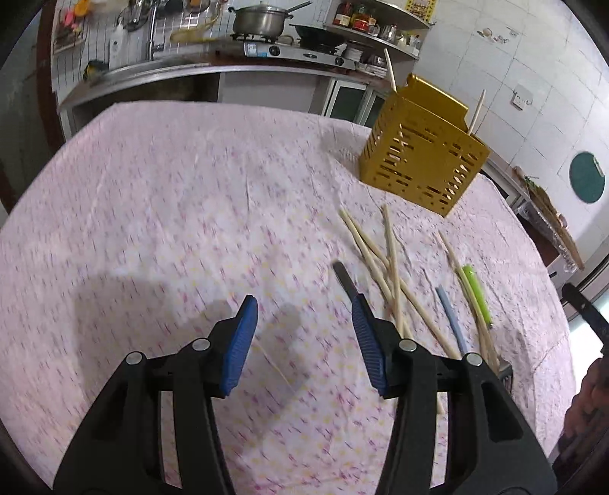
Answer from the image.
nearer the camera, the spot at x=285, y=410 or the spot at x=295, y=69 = The spot at x=285, y=410.
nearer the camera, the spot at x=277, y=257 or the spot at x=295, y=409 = The spot at x=295, y=409.
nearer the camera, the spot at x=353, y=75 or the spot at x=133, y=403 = The spot at x=133, y=403.
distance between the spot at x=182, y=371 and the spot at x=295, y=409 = 9.6 cm.
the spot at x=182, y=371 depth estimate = 6.0 cm.
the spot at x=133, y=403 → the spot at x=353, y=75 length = 147.3 cm.
